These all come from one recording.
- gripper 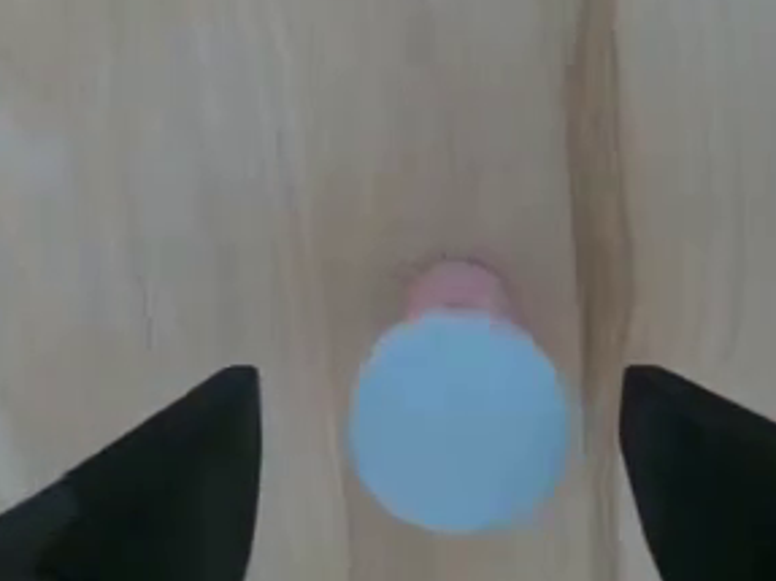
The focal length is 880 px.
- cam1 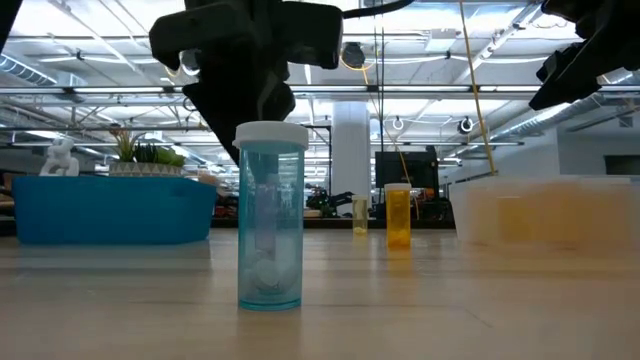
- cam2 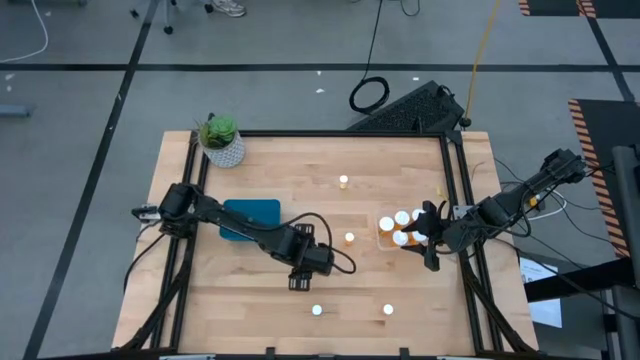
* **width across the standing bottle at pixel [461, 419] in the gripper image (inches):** 1
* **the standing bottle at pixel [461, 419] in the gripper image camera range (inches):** 4
